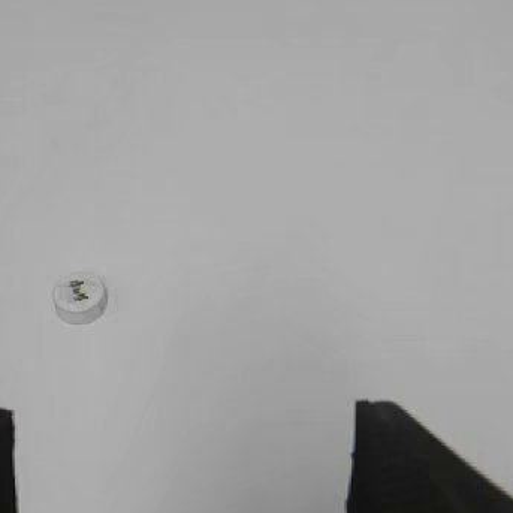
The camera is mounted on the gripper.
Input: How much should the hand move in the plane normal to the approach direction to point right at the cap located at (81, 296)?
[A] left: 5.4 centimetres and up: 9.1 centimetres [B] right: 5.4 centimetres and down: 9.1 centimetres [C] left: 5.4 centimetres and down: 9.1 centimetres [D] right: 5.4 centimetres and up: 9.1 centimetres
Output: [C] left: 5.4 centimetres and down: 9.1 centimetres
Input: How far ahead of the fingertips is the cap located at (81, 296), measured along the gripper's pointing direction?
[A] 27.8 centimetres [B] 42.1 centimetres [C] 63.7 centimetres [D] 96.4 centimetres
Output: [A] 27.8 centimetres
